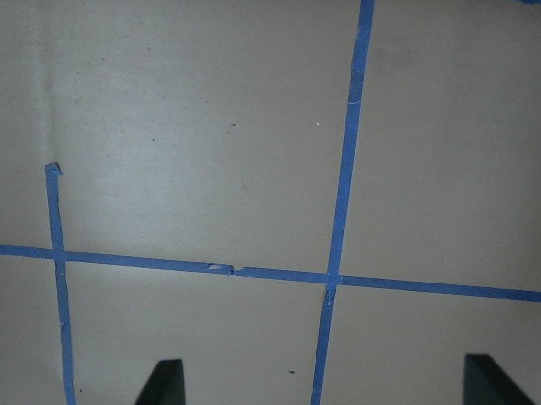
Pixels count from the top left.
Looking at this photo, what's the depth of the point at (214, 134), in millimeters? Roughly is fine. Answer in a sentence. The distance from the camera to the point at (214, 134) is 371 millimetres.
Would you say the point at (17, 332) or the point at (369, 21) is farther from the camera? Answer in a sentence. Of the point at (17, 332) and the point at (369, 21), the one with the larger depth is the point at (17, 332).
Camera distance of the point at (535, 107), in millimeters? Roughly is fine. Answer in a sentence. The camera is separated from the point at (535, 107) by 343 millimetres.
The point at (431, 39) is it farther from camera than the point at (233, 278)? no
